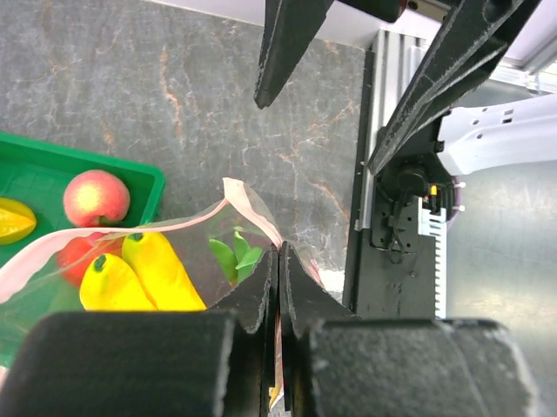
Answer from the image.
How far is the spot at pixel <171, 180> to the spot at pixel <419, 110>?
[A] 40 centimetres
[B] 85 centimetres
[A] 40 centimetres
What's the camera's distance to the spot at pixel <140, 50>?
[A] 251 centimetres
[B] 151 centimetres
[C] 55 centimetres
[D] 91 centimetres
[C] 55 centimetres
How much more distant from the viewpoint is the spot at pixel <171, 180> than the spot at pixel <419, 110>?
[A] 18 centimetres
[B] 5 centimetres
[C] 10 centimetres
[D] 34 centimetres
[D] 34 centimetres
